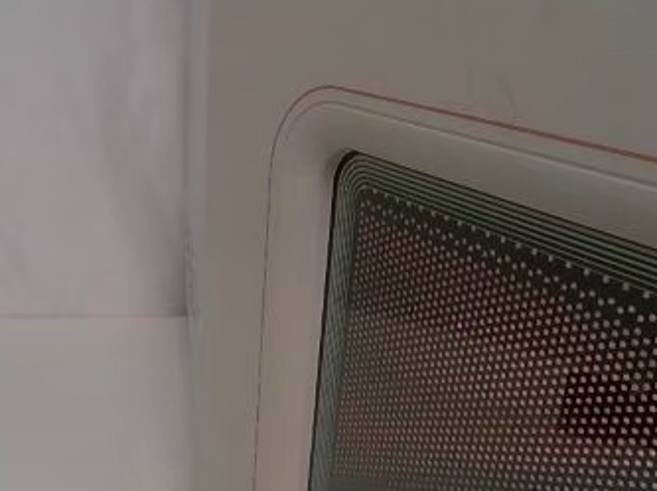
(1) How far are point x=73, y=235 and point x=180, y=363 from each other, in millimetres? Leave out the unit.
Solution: 122
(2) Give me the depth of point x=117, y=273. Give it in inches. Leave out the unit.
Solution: 21.7
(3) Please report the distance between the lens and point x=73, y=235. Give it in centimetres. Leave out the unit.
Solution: 53.6
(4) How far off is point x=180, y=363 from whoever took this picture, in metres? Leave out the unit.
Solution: 0.503
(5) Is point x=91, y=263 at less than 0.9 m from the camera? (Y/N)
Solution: Y
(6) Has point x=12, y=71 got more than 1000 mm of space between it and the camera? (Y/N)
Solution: N
